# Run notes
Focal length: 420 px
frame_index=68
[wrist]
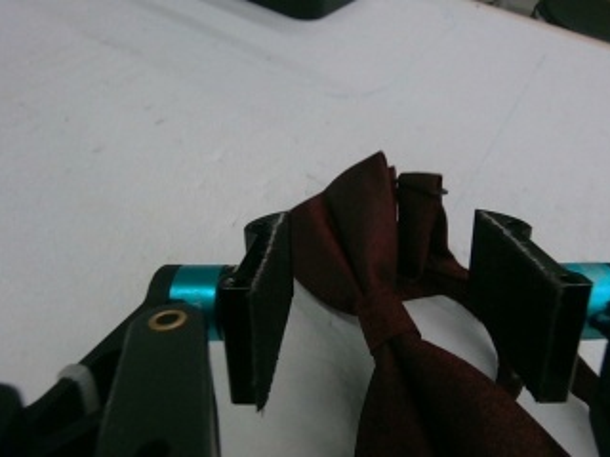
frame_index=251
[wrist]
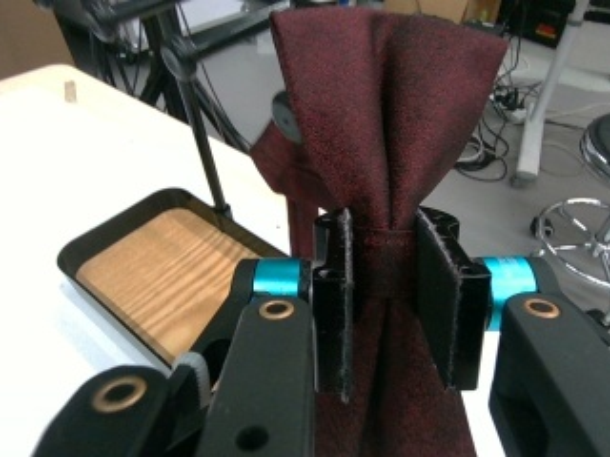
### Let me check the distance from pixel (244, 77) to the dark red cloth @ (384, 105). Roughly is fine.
2194 millimetres

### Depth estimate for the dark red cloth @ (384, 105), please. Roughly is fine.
112 millimetres

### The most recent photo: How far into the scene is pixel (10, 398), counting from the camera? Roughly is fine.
241 millimetres

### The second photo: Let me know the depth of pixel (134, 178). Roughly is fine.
383 millimetres

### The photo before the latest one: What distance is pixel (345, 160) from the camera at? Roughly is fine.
207 millimetres

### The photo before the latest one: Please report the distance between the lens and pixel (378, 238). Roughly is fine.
146 millimetres

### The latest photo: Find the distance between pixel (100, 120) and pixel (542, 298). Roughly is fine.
488 millimetres

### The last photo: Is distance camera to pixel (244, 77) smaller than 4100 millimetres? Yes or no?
yes

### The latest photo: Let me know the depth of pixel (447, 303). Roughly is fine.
80 millimetres

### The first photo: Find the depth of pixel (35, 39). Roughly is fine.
270 millimetres

